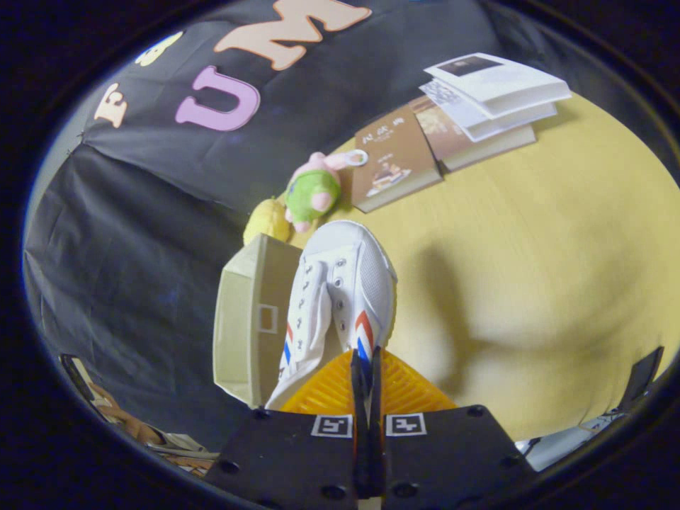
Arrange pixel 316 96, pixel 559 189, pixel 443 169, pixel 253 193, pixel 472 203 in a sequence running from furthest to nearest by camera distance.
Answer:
pixel 253 193 > pixel 316 96 > pixel 443 169 > pixel 472 203 > pixel 559 189

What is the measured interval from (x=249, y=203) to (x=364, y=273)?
40.04 inches

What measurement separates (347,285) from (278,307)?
0.172 meters

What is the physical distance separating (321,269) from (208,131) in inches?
34.22

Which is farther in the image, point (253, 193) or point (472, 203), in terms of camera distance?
point (253, 193)

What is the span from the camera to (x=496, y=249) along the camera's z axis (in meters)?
0.236

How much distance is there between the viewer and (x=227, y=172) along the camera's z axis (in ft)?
2.728

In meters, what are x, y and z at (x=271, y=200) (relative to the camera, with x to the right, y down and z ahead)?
(-0.207, -0.185, 0.659)

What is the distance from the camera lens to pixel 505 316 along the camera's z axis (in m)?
0.207

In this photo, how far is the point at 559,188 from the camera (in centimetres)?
17.9

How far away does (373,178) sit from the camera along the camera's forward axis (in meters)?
0.395

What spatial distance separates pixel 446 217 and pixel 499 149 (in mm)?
151

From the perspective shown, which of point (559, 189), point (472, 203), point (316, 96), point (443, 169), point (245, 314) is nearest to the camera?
point (559, 189)

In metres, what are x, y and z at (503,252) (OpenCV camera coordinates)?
(0.194, -0.005, 0.228)

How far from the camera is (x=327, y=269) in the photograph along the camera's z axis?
165 mm

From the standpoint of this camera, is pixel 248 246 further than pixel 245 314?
No

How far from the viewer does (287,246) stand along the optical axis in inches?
13.68

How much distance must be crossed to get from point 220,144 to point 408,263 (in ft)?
2.754

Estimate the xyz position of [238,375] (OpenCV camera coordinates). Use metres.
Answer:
(-0.201, 0.253, 0.353)

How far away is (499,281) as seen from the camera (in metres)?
0.225

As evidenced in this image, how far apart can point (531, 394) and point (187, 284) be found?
104.1 cm

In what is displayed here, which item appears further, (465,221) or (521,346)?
(465,221)

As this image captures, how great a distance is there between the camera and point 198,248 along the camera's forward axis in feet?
2.811
